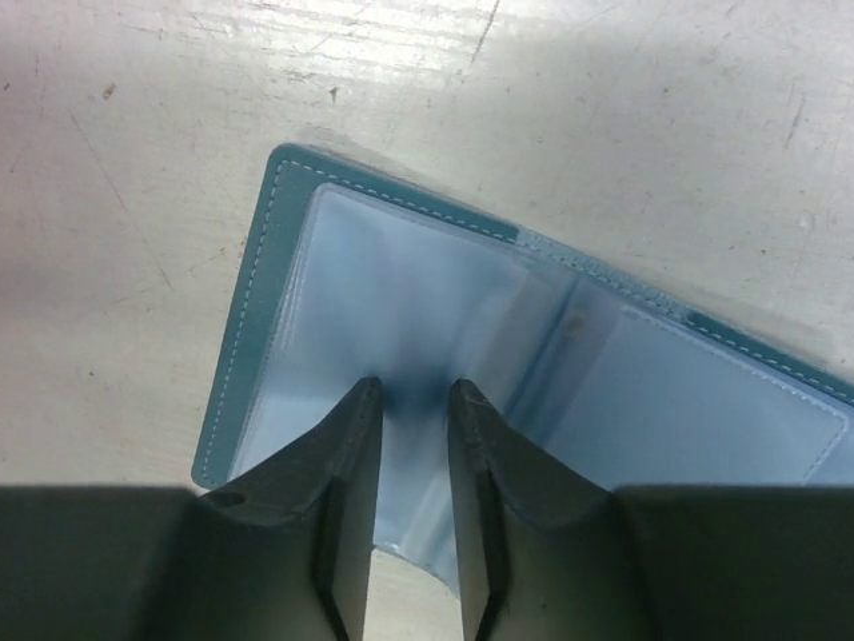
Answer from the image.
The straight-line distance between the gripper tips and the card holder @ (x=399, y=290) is 3 centimetres.
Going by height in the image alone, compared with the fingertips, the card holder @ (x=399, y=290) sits higher.
